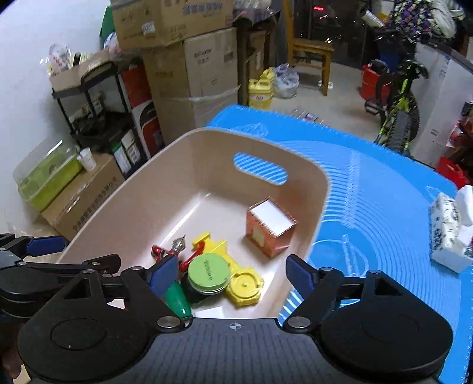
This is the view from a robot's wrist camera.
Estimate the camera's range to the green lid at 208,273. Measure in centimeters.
23.9 centimeters
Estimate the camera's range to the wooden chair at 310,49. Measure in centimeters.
133.8 centimeters
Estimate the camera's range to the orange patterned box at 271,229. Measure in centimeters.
25.6 centimeters
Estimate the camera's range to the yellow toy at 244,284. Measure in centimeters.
24.9 centimeters
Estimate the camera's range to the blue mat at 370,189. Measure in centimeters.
36.8 centimeters
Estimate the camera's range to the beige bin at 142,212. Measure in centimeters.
26.8 centimeters
